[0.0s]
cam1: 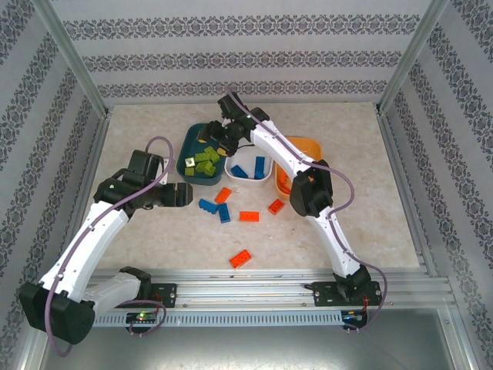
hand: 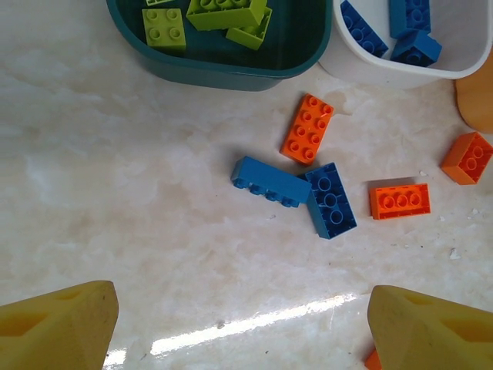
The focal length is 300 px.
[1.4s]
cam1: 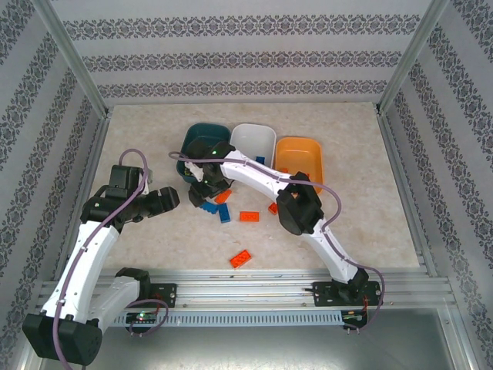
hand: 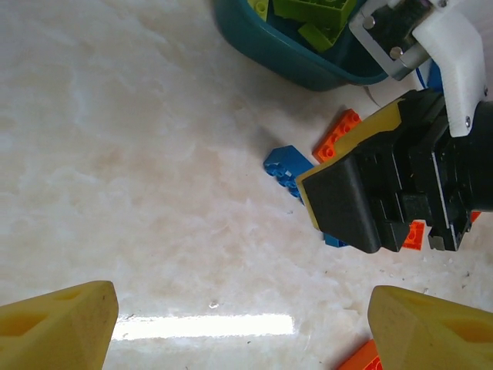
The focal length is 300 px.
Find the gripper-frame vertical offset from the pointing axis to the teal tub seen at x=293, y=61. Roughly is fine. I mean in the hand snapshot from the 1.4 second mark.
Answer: up by 2 inches
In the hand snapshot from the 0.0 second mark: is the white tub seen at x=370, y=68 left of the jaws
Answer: no
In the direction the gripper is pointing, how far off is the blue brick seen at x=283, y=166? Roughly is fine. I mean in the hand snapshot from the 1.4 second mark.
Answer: 7 inches
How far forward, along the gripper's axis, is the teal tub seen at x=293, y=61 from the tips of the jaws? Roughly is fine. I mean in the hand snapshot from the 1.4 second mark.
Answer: 7 inches
